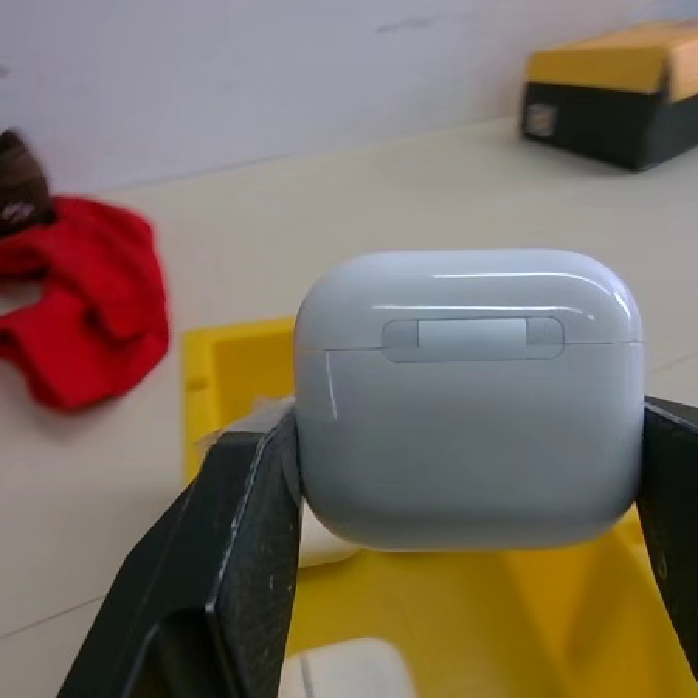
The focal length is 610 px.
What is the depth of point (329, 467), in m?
0.090
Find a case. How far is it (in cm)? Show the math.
Position in the image: (469, 380)
Endpoints: (296, 404), (643, 394)
Size in pixels = sqrt((643 - 296)^2 + (404 - 394)^2) = 347 px
Physical size ≈ 5.0 cm
Distance from the camera = focal length * physical size / size in pixels = 610 * 5.0 / 347 = 8.8 cm
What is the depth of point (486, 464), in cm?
8.8
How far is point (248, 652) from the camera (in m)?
0.065
